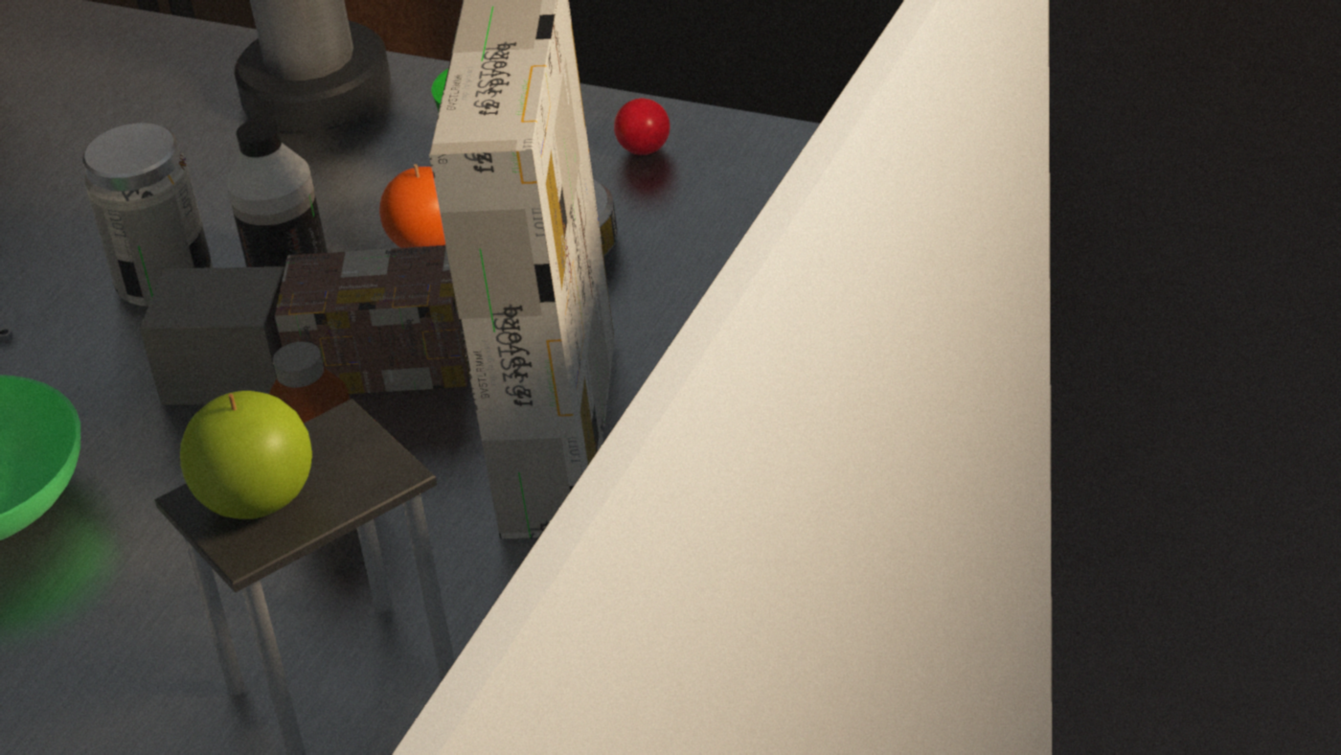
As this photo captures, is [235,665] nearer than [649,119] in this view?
Yes

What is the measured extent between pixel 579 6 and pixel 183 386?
4.920ft

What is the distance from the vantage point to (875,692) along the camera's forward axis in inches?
71.52

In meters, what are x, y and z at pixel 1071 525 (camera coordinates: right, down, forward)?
(0.445, 0.164, 2.923)

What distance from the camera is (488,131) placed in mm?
1511

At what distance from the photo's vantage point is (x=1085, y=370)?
3.127 meters

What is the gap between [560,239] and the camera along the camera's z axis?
1.592m

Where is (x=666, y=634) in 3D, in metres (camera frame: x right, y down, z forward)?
(-0.002, 0.139, 1.423)

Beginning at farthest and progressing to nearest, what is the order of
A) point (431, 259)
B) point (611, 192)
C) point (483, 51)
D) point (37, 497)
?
point (611, 192) > point (431, 259) > point (37, 497) > point (483, 51)

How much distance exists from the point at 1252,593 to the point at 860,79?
1.392 meters

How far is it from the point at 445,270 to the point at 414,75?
38.0 centimetres

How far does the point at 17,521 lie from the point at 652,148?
22.45 inches

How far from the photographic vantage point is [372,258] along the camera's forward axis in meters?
1.813

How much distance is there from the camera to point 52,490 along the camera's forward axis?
5.582ft

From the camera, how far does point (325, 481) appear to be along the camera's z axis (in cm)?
150.4

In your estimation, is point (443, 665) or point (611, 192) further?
point (611, 192)

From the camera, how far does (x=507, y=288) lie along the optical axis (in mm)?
1557

